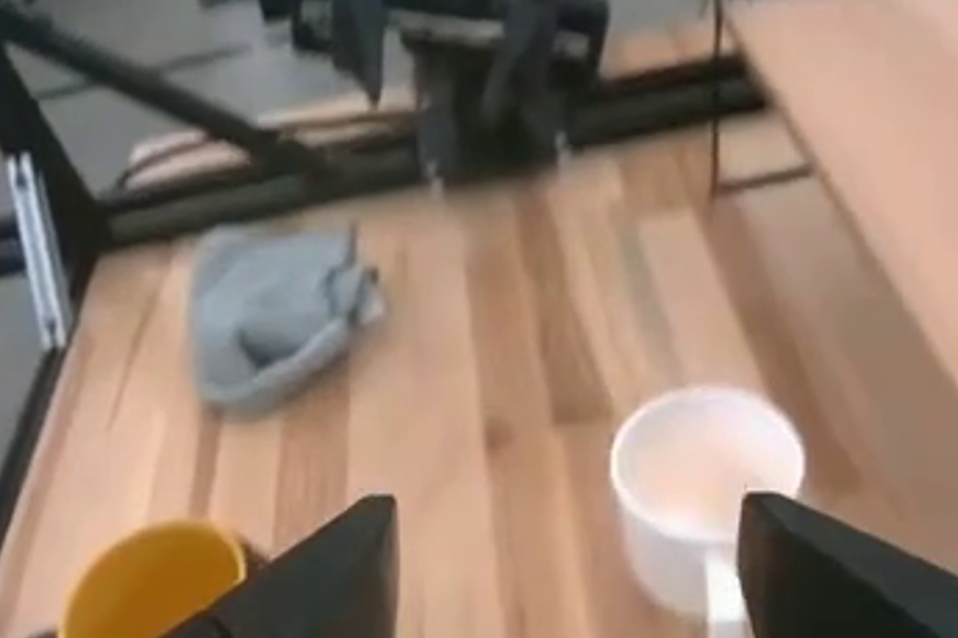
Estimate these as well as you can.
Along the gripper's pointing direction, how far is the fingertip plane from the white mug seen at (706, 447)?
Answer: 31.1 cm
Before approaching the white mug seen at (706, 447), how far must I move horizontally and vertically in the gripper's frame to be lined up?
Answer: 10.0 cm to the right / 13.8 cm down
